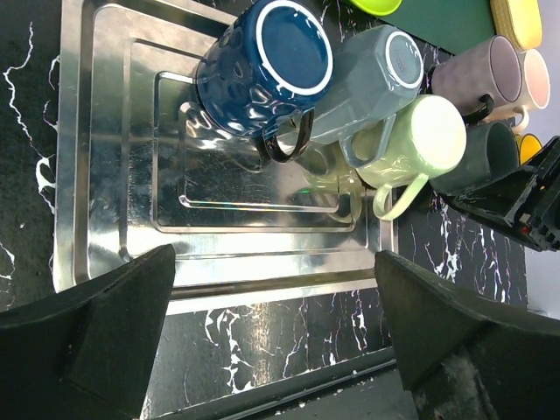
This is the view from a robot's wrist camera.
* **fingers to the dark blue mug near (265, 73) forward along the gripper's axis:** 6 inches.
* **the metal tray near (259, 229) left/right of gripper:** Left.
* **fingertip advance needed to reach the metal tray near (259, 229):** 4 inches.
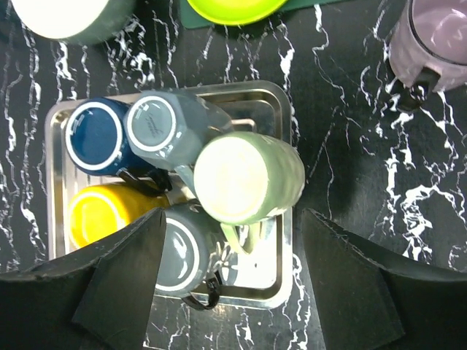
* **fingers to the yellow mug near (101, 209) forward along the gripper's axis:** 3 inches.
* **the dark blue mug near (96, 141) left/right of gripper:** Left.
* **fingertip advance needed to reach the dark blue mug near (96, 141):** 5 inches.
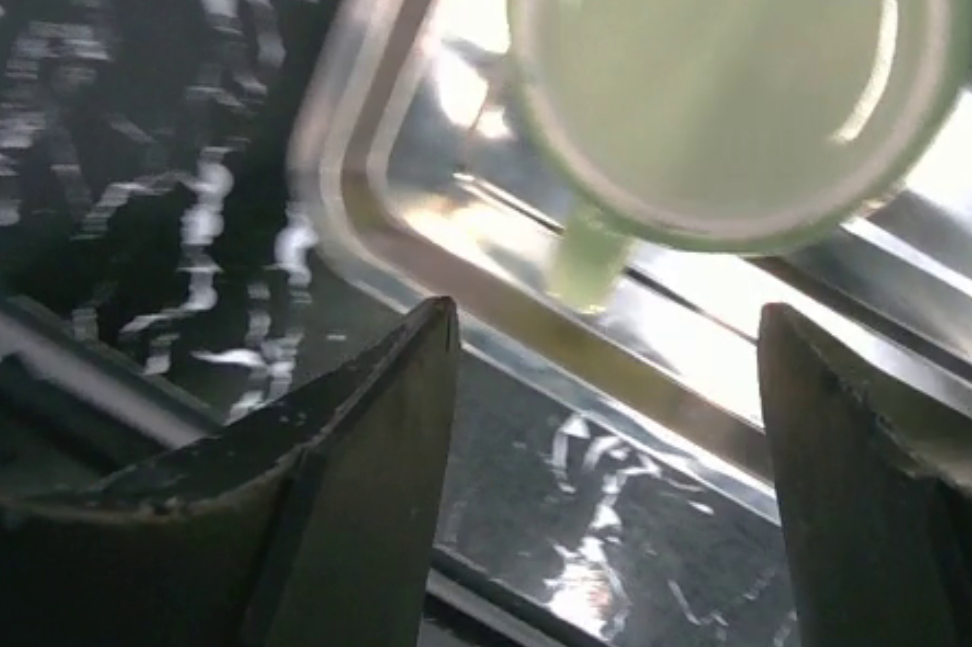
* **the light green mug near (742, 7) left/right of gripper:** Right.
